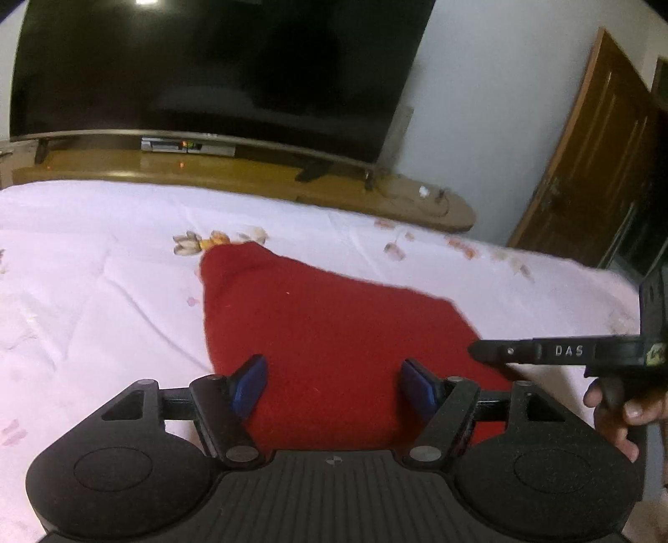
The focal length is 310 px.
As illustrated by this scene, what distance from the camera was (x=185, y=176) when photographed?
23.75 inches

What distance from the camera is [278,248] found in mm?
302

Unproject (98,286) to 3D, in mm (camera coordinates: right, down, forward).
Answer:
(-161, -2, 168)

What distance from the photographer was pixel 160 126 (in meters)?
0.646

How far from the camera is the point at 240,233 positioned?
0.300m

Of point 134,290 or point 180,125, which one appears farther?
point 180,125

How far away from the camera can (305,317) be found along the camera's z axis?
15.6cm

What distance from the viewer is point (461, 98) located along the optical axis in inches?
40.19

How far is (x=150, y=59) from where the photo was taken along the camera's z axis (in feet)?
1.666

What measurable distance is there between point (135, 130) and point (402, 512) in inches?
36.57

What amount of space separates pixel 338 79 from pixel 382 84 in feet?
0.399

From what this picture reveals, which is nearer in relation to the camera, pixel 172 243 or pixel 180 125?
pixel 172 243

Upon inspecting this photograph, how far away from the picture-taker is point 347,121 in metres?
0.768

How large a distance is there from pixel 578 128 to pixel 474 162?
2.096 feet

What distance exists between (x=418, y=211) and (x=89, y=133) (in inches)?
38.92

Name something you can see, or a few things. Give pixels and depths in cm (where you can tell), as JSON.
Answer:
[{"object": "low wooden cabinet", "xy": [251, 176], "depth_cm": 70.8}, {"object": "white flowered bed sheet", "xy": [105, 272], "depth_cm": 18.0}, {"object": "large dark television", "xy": [209, 67], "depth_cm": 58.1}, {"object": "brown wooden door", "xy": [593, 159]}, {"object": "red cloth", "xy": [334, 326]}]

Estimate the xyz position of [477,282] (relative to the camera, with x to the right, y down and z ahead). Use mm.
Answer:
(185, -8, 380)

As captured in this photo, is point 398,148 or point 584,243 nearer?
point 398,148
